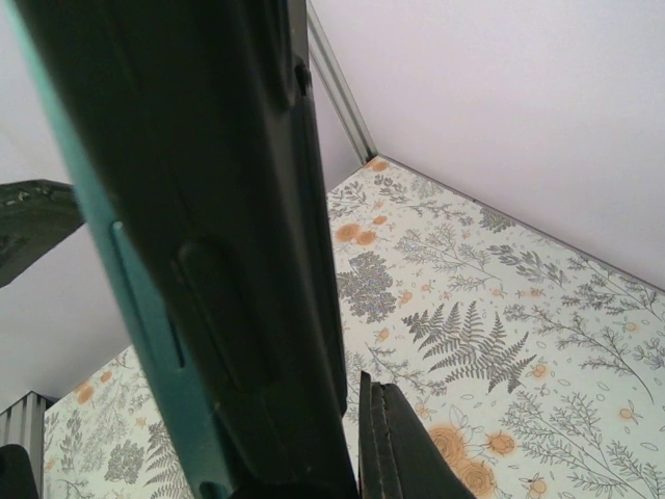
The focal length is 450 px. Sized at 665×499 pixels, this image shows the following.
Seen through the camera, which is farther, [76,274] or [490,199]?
[76,274]

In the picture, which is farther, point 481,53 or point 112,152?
point 481,53

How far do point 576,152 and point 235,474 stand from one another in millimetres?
454

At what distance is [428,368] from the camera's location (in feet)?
1.584

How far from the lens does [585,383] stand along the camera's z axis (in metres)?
0.405

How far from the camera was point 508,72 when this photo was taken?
420 mm

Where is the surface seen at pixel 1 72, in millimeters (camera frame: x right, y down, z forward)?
(-413, -221, 561)

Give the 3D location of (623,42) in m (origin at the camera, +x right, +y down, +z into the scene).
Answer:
(0.204, -0.145, 0.307)

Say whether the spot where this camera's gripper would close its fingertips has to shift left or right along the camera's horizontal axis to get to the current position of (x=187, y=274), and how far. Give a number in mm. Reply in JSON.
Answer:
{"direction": "left", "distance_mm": 17}

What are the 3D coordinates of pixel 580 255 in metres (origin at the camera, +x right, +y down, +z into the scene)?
(0.281, 0.007, 0.497)

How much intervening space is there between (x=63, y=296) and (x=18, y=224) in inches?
28.49

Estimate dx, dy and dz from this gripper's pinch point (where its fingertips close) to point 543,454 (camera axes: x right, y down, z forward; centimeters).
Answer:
(18.0, 14.3, 28.4)

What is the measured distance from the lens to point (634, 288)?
44.3 centimetres

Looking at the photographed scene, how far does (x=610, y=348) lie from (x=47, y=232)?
46.4cm

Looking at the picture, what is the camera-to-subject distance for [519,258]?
1.745ft

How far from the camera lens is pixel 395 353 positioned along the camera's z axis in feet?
1.688

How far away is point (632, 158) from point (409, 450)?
400mm

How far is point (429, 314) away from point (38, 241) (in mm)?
468

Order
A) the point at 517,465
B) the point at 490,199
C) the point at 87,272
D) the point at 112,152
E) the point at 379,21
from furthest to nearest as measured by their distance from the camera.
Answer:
the point at 87,272, the point at 490,199, the point at 379,21, the point at 517,465, the point at 112,152

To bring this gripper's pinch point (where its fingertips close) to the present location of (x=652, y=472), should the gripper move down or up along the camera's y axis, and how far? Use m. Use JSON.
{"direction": "down", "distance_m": 0.140}

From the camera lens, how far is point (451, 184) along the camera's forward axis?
0.680 m

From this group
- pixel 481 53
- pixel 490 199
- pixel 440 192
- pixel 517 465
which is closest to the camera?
pixel 517 465

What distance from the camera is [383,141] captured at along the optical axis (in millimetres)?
795

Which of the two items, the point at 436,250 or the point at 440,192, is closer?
the point at 436,250

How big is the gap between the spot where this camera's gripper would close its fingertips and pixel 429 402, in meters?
0.395

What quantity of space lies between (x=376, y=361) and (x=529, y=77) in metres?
0.335

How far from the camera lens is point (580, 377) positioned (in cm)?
41.0
